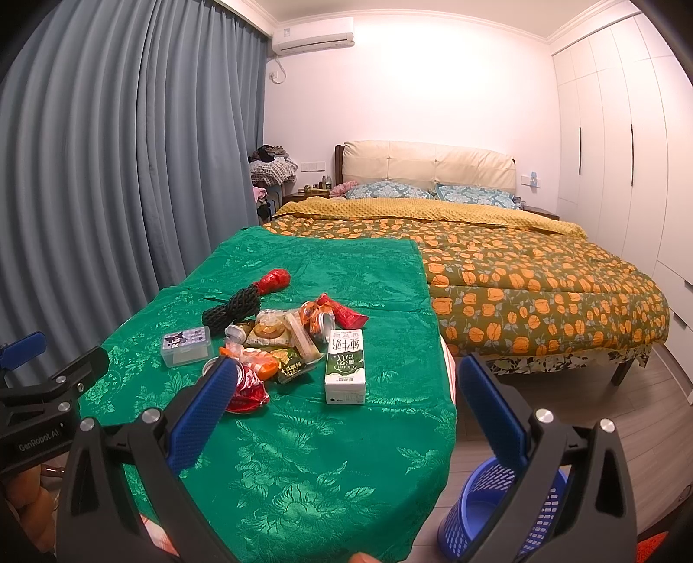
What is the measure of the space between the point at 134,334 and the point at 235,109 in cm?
204.4

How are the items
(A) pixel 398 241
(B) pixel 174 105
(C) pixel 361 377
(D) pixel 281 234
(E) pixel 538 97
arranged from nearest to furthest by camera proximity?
(C) pixel 361 377 → (A) pixel 398 241 → (D) pixel 281 234 → (B) pixel 174 105 → (E) pixel 538 97

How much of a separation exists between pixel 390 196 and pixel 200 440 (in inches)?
82.91

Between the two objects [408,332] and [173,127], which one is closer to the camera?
[408,332]

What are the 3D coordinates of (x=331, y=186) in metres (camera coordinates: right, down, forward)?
(-0.155, -1.004, 2.567)

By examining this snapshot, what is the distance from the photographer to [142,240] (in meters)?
1.169

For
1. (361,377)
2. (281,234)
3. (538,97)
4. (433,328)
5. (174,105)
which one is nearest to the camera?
(361,377)

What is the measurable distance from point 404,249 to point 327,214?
0.628m

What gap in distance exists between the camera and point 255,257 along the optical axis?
79.7 centimetres

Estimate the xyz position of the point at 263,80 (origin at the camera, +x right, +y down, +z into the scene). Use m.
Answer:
(-0.892, -2.211, 2.136)

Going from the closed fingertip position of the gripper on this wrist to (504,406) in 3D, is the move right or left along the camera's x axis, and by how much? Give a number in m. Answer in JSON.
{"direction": "right", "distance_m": 0.056}

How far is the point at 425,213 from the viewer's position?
4.186ft

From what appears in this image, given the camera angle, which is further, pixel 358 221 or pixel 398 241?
pixel 358 221

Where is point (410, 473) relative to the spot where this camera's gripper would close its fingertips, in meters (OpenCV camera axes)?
(0.064, 0.155, 0.089)

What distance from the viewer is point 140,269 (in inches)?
47.44

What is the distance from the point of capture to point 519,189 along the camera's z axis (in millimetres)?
2167

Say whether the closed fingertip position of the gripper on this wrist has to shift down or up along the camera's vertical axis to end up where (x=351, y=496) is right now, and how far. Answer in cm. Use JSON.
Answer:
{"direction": "down", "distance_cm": 16.6}

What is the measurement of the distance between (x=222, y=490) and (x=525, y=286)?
30.88 inches

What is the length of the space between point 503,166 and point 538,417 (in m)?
2.667

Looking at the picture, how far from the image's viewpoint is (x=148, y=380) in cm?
31.8

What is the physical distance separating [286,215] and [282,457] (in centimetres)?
116.4

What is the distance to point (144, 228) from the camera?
1.165 meters

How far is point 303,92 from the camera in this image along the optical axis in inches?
86.89

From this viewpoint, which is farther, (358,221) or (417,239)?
(358,221)

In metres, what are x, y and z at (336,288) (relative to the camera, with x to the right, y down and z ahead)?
(-0.023, 0.004, 0.616)

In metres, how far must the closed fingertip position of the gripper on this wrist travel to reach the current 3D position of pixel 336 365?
0.206

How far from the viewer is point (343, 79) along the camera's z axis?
2085 mm
